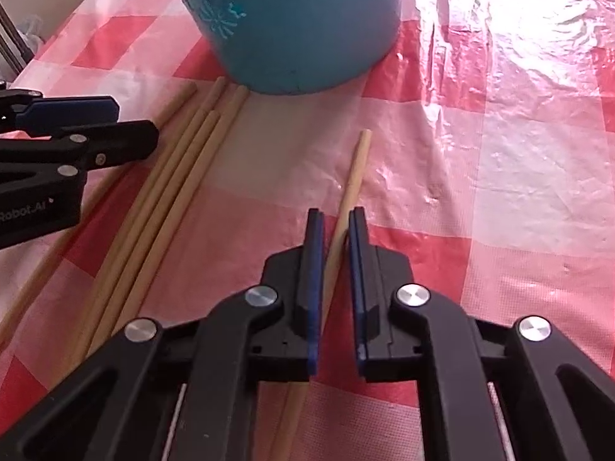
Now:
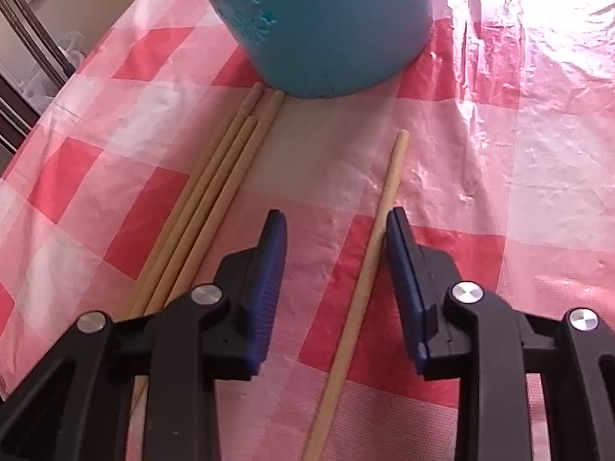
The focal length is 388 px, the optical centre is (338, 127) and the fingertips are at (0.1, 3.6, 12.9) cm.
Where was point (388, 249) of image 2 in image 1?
[349, 249]
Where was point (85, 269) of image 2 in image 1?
[44, 265]
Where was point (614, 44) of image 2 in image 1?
[580, 54]
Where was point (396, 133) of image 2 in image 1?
[359, 133]
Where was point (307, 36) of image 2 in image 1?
[276, 32]
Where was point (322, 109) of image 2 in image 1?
[286, 106]
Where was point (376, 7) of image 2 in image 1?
[348, 5]
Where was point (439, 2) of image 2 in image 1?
[407, 4]
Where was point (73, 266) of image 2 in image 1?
[31, 262]
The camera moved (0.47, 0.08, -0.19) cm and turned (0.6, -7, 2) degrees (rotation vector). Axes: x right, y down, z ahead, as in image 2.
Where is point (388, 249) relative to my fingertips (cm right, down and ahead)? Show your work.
Same point in image 1: (349, 249)
Lens distortion: too large to triangulate
Depth ~ 11.3 cm
Right of the camera ~ 1.5 cm
Down from the camera ~ 3.7 cm
Offset = (right, down, depth) - fingertips = (1.5, 3.7, 11.3) - (0.1, 3.6, 12.9) = (1.4, 0.1, -1.6) cm
Between the fingers? yes
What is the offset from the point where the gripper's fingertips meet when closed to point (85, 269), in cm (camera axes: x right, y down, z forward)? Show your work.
Same point in image 1: (44, 265)
Lens distortion: too large to triangulate
Depth ~ 15.1 cm
Right of the camera ~ -12.4 cm
Down from the camera ~ 7.0 cm
Offset = (right, down, depth) - fingertips = (-12.4, 7.0, 15.1) - (0.1, 3.6, 12.9) = (-12.5, 3.4, 2.2) cm
Between the fingers? no
